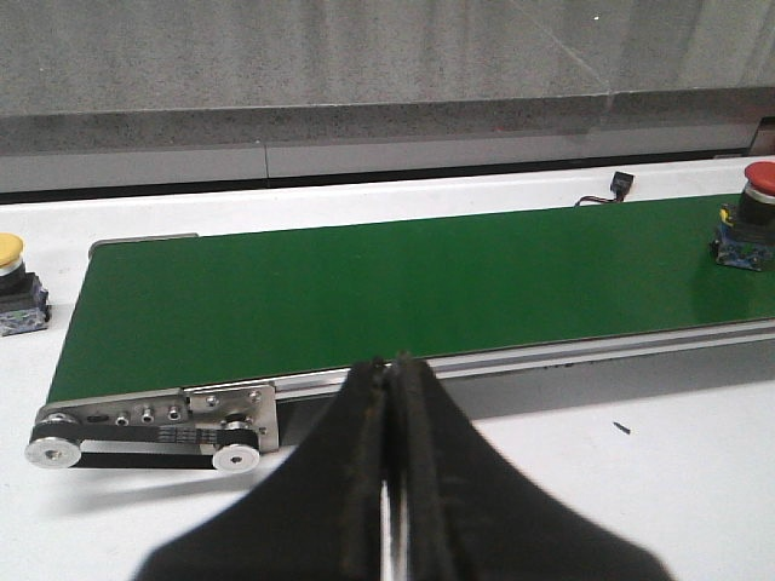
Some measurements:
1. Is the yellow button at (12, 245) to the right or left of the gripper in the image?
left
2. Relative to the green conveyor at (213, 309), is the gripper positioned on the left or the right in this image?
right
3. In the direction the gripper is pointing, would moving 0.1 meters leave the fingertips short of the yellow button at (12, 245)?
yep
